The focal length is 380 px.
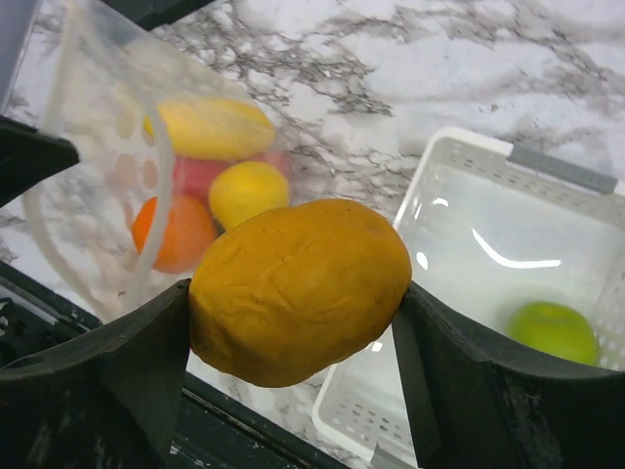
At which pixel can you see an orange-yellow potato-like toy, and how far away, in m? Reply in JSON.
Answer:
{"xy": [298, 288], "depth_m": 0.114}

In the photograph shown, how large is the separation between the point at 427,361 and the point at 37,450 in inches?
3.30

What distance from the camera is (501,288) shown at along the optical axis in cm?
38.4

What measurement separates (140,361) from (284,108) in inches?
15.99

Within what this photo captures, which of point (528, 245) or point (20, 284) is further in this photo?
point (20, 284)

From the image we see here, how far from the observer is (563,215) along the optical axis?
1.214 ft

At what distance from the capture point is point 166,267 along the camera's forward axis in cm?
33.7

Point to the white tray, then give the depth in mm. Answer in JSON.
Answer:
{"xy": [459, 187], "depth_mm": 398}

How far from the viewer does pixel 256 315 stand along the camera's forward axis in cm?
11.3

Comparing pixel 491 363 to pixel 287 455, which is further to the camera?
pixel 287 455

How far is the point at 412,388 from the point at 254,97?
422 millimetres

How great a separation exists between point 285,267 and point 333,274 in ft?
0.048

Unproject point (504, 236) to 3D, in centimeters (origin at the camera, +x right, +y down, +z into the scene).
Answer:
(19.1, 0.0, 38.4)

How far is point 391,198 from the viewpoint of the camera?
16.46 inches

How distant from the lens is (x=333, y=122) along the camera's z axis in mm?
438

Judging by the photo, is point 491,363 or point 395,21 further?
point 395,21

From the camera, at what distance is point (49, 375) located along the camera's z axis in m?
0.061

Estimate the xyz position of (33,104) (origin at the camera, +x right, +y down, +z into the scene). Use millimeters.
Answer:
(-416, -197, 558)

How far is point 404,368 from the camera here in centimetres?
12.7
